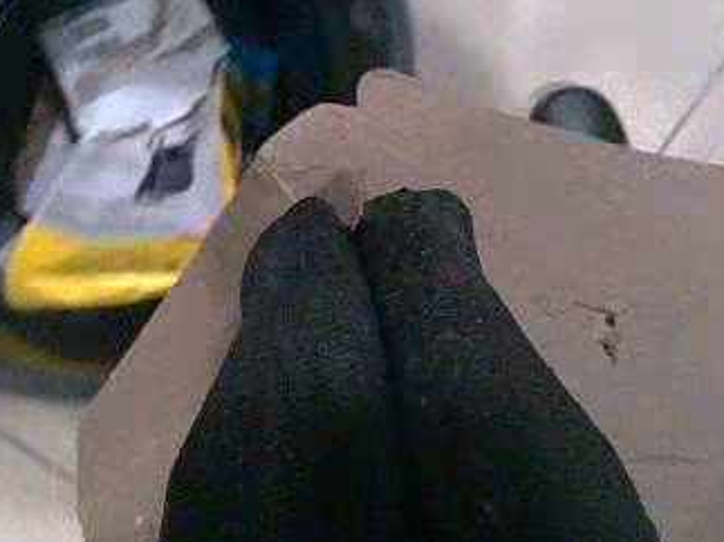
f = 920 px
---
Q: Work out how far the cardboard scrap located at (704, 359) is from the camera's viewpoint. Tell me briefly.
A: Depth: 133 mm.
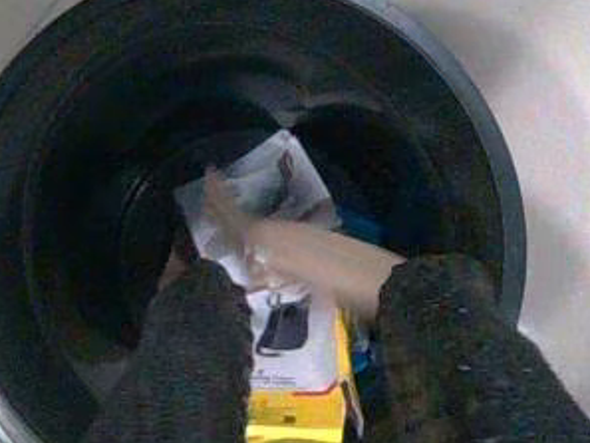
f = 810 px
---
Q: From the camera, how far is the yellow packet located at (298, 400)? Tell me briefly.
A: 474 mm or so.
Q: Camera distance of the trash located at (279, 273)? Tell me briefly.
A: 503 mm, roughly.
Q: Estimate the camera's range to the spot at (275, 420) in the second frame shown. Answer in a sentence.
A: I'd say 465 mm.
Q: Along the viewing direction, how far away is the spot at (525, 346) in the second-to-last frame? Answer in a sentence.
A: Its depth is about 73 mm.
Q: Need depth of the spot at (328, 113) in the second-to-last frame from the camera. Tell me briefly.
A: Approximately 125 mm.
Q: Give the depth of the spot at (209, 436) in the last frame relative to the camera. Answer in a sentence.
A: It's 69 mm away.
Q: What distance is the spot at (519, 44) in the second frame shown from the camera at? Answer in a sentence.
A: That's 633 mm.
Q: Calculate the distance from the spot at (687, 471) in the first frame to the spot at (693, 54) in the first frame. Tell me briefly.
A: Around 589 mm.
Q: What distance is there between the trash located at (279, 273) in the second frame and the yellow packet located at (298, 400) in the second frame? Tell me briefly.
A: 79 mm or so.
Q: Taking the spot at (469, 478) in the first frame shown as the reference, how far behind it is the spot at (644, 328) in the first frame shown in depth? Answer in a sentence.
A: The spot at (644, 328) in the first frame shown is farther by 70 mm.
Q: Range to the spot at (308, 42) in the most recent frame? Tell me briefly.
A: Somewhere near 414 mm.
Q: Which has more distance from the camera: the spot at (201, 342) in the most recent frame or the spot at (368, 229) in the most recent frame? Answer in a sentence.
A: The spot at (368, 229) in the most recent frame is farther.
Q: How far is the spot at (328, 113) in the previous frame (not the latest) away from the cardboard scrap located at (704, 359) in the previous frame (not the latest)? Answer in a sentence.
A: It's about 63 mm.
